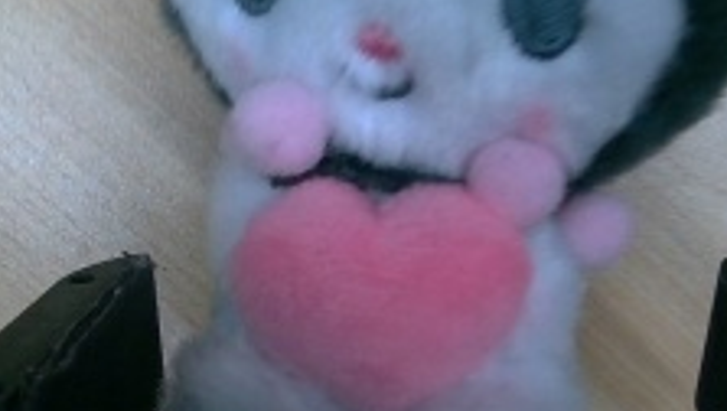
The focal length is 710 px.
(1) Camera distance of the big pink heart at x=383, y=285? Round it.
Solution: 7 cm
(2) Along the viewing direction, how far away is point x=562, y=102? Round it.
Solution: 8 cm
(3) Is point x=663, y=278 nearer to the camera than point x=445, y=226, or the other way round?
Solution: point x=445, y=226
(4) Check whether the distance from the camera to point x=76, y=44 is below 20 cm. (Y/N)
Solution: Y
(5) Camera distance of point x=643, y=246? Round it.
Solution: 12 cm
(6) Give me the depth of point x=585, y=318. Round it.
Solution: 12 cm
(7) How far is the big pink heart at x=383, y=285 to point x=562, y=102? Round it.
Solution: 3 cm
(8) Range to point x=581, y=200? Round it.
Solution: 7 cm
